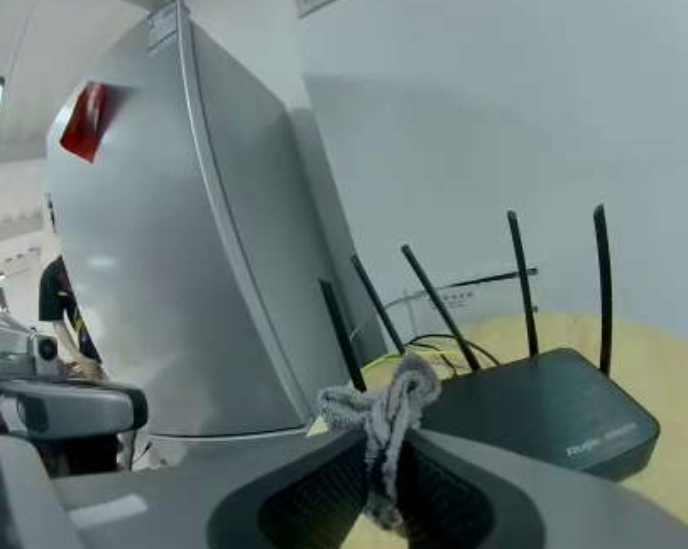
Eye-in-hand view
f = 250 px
Which one is more distant from the lens: the point at <393, 171> or the point at <480, 144>?
A: the point at <480, 144>
B: the point at <393, 171>
B: the point at <393, 171>
In the actual world, the point at <249, 178> is how far from the point at <513, 510>?
A: 29.5 cm
B: 15.5 cm
C: 56.1 cm
C: 56.1 cm
camera to the point at <426, 114> distance pls
A: 23.5 cm
B: 48.1 cm
B: 48.1 cm
What is the direct line distance between the point at <541, 274> and the point at <480, 144>?
A: 88.9 cm
B: 30.4 cm
C: 152.0 cm
D: 52.0 cm
B: 30.4 cm
Now find how far the point at <393, 171> is from the point at <426, 114>.
A: 14.2 cm
B: 26.5 cm
A: 14.2 cm
I'm trying to figure out if the point at <413, 320> or the point at <541, 274> is closer to the camera. Which?
A: the point at <541, 274>
B: the point at <413, 320>
A: the point at <541, 274>
Check the photo: how much farther is the point at <249, 178> than the point at <513, 510>?
A: 19.3 cm
B: 45.4 cm
C: 29.6 cm
B: 45.4 cm
